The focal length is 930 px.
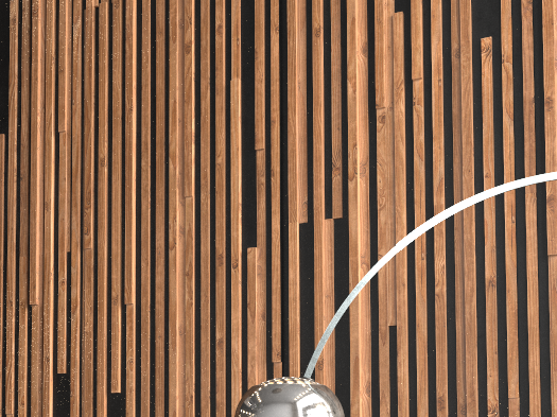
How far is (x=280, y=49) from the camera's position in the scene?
15.8 feet

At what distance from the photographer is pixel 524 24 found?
4399 mm

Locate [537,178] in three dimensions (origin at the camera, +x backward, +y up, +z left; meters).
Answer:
(-2.91, 0.07, -0.75)

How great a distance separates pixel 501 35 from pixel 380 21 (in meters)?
0.55

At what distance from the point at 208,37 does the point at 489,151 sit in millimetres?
1553

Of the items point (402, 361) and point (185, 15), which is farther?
point (185, 15)

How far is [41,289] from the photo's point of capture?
497cm

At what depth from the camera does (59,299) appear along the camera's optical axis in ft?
16.1

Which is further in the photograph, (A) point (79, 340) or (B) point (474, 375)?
(A) point (79, 340)

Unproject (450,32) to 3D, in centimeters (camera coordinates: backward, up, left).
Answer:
(-453, 75, -75)

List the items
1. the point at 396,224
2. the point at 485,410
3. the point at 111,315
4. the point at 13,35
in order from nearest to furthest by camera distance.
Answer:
1. the point at 485,410
2. the point at 396,224
3. the point at 111,315
4. the point at 13,35

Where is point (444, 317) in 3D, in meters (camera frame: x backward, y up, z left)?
(-4.17, -0.48, -0.72)

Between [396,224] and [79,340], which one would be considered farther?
[79,340]

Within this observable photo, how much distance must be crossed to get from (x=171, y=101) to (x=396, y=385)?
187 centimetres

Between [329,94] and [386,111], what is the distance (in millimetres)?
305

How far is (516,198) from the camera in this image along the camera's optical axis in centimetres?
423

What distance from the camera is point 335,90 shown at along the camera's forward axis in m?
4.64

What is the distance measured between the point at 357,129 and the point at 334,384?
1176mm

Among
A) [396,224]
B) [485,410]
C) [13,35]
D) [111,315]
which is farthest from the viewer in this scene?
[13,35]

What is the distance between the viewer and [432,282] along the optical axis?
14.0 feet

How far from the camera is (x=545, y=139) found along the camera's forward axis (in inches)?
166

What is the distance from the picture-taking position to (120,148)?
500 cm

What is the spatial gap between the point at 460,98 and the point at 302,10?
92 centimetres
